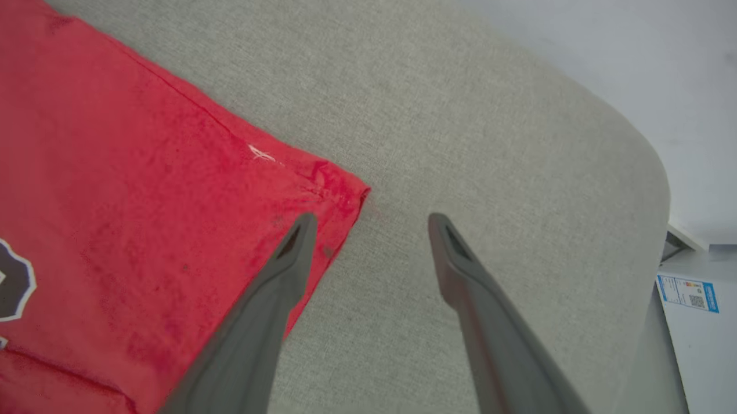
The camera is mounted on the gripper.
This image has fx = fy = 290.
Using depth, how far is pixel [175, 255] from pixel [257, 235]?
4.9 centimetres

Looking at this photo, what's the depth of pixel [357, 151]?
20.0 centimetres

Pixel [175, 255] is how far from the camera?
16.8 centimetres

